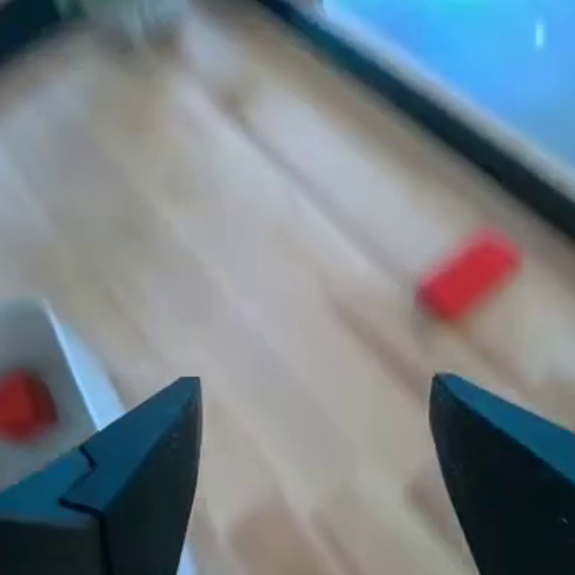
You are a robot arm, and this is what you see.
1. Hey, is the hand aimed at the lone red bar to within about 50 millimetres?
No
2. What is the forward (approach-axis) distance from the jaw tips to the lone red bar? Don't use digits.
Two hundred twenty-four millimetres
